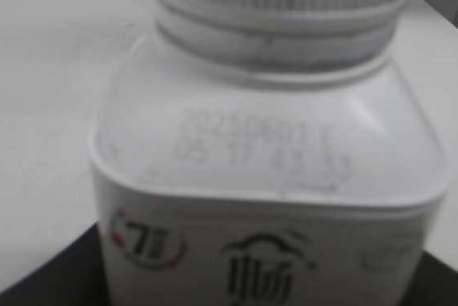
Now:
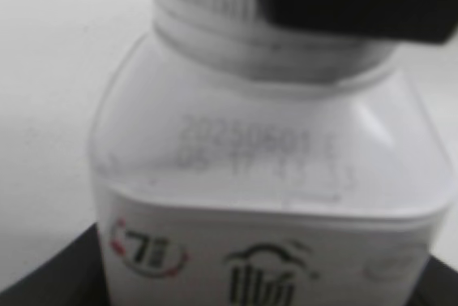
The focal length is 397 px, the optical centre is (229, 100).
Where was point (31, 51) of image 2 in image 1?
out of view
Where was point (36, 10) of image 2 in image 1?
out of view
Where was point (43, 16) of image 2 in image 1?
out of view
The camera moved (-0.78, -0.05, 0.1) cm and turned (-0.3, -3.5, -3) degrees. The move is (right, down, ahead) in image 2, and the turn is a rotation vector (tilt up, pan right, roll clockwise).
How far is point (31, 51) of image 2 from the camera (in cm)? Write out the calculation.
Same point in image 1: out of view, so can't triangulate
Depth ≈ 26.4 cm
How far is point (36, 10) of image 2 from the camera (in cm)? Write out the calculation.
Same point in image 1: out of view, so can't triangulate
Depth ≈ 31.8 cm
